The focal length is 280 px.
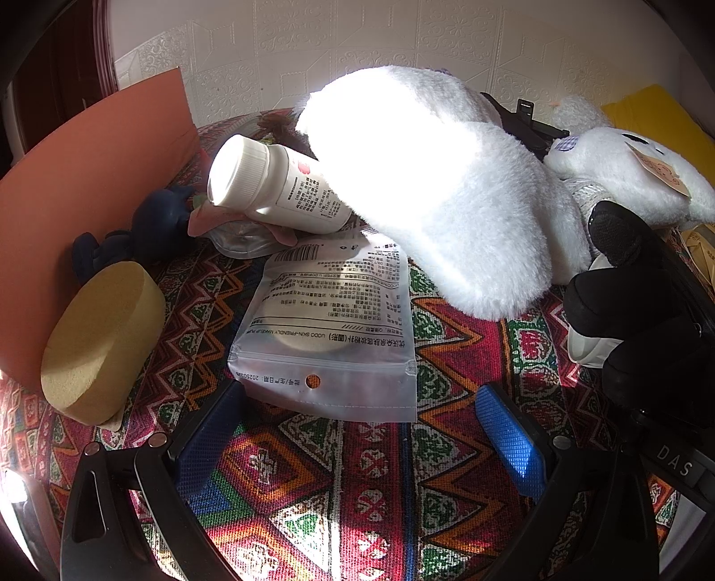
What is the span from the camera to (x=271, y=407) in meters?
0.10

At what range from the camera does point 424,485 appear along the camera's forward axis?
0.08 metres

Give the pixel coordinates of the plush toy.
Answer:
(447, 201)

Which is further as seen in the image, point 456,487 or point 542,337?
point 542,337

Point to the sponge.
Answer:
(98, 340)

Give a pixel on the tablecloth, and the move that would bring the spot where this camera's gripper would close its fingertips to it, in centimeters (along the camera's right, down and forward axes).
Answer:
[447,447], offset (3.6, 2.3, -3.9)

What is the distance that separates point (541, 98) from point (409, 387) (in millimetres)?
752

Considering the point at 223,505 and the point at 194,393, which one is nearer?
the point at 223,505

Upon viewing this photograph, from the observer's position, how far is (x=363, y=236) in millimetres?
159

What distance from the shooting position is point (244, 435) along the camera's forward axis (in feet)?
0.32

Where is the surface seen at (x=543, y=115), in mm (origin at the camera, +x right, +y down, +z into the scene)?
(469, -464, 448)

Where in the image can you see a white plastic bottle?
(277, 188)

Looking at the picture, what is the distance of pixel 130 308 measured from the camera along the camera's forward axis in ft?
0.37

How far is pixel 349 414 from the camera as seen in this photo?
0.333ft

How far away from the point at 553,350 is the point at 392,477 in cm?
10.3

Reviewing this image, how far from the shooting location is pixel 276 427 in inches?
3.91

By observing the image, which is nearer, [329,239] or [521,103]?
[329,239]

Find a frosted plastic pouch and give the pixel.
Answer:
(331, 331)

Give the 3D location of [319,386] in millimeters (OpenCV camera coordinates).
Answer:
(-15, 34, 102)

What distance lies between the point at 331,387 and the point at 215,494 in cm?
6.9

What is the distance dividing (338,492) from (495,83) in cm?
72.9

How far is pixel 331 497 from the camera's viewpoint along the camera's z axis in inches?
3.19
